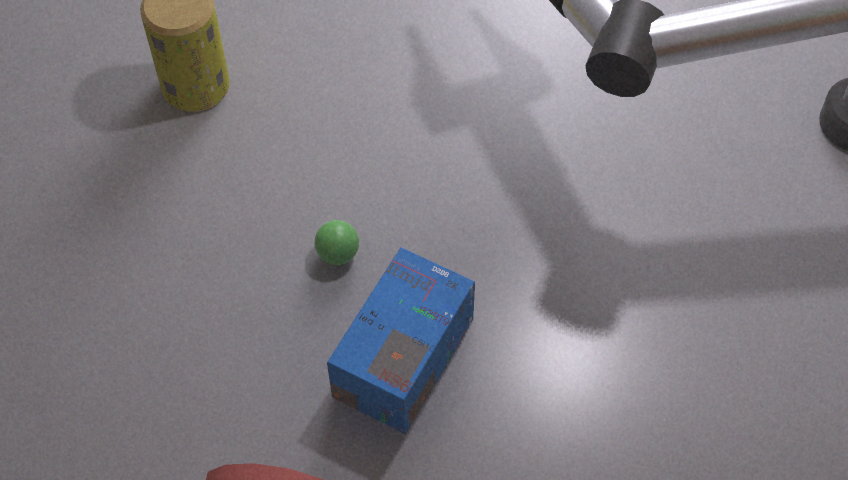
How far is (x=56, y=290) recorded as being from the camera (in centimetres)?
125.9

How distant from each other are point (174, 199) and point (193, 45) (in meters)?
0.143

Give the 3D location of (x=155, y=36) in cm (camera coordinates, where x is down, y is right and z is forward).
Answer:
(-18.2, -24.0, 126.6)

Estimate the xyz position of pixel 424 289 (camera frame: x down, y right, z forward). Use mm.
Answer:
(41, 0, 1179)

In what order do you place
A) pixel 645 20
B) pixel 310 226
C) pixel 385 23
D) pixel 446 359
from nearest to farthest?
pixel 645 20
pixel 446 359
pixel 310 226
pixel 385 23

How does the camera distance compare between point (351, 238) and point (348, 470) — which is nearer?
point (348, 470)

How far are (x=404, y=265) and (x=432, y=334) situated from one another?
0.227ft

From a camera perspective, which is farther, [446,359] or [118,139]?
[118,139]

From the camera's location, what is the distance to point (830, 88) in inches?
52.34

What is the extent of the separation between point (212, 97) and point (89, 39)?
0.515 feet

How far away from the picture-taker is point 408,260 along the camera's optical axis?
3.914 feet

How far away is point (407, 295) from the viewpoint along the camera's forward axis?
46.29 inches

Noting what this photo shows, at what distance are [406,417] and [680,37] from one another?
37.5cm

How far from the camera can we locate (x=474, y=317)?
124.3cm

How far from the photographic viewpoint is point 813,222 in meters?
1.290

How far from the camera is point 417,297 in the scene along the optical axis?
117.5cm

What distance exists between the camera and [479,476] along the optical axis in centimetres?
116.7

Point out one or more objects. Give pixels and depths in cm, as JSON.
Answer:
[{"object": "box", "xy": [401, 340], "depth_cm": 115.4}, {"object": "can", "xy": [186, 52], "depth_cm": 127.8}]
